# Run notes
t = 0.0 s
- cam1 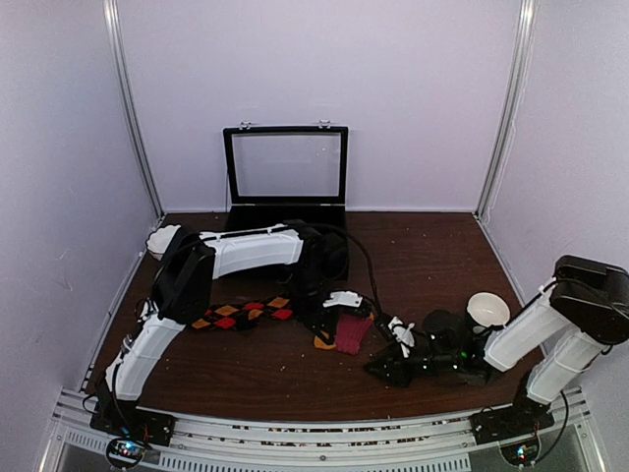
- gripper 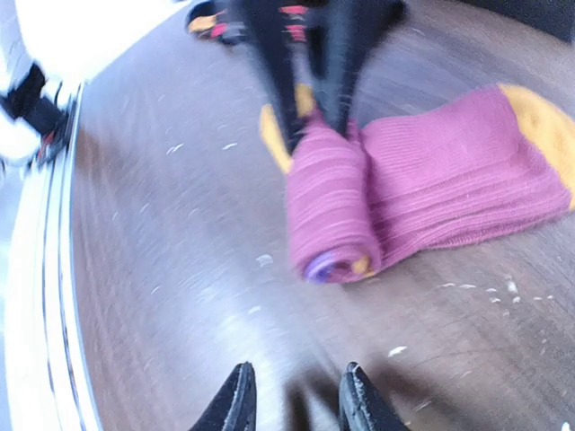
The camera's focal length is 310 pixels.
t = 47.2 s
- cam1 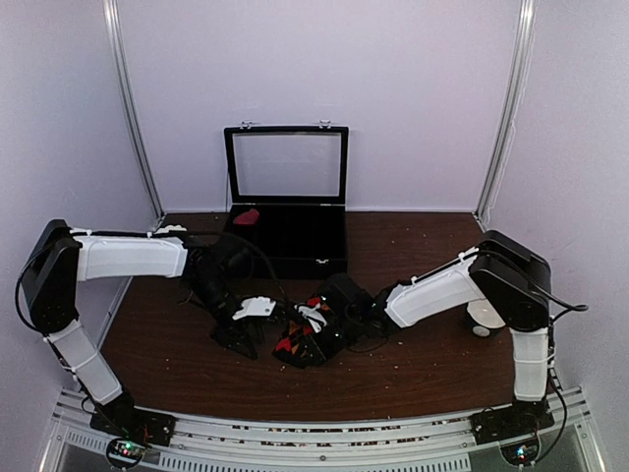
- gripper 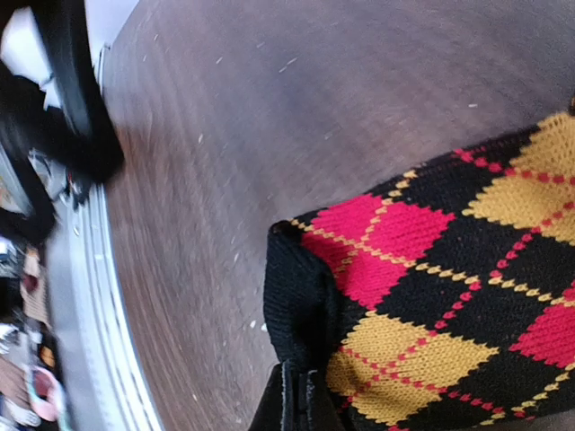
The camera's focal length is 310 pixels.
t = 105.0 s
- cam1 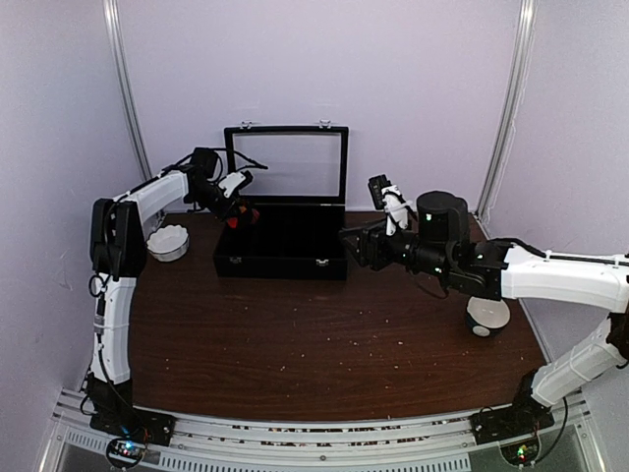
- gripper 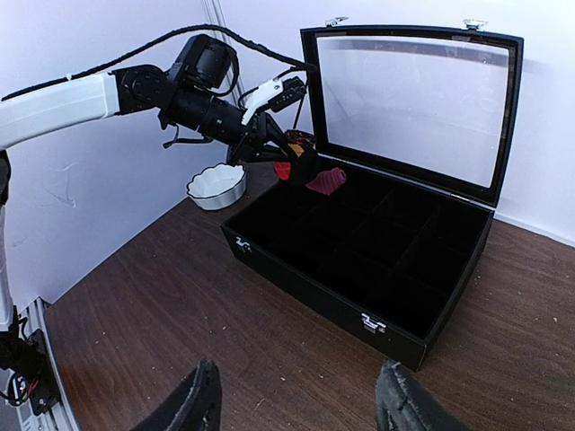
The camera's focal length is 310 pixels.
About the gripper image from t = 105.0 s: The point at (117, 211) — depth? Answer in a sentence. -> From the lens, the point at (117, 211) is about 64.9 cm away.
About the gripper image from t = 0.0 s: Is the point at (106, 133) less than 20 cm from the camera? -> No
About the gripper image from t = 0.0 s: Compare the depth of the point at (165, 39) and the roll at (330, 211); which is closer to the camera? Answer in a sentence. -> Of the roll at (330, 211) and the point at (165, 39), the one nearer the lens is the roll at (330, 211).
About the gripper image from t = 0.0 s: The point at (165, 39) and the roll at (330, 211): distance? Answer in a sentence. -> Going straight from the point at (165, 39) to the roll at (330, 211) covers 47.2 cm.
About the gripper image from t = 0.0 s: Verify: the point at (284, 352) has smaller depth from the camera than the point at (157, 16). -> Yes
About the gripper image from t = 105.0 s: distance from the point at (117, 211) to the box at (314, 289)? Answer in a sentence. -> The box at (314, 289) lies at a distance from the point at (117, 211) of about 53.9 cm.
